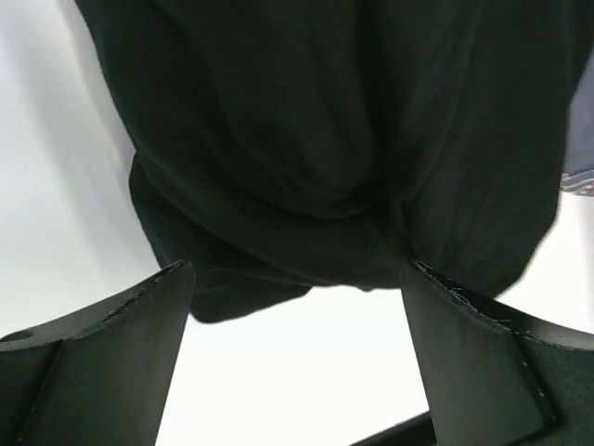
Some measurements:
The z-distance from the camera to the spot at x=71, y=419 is 7 cm.
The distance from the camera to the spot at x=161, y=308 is 11 cm.
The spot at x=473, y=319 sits 9 cm from the camera.
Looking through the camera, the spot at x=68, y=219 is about 19 cm away.
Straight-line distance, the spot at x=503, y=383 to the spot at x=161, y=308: 9 cm.
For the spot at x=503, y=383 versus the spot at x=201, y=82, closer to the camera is the spot at x=503, y=383.
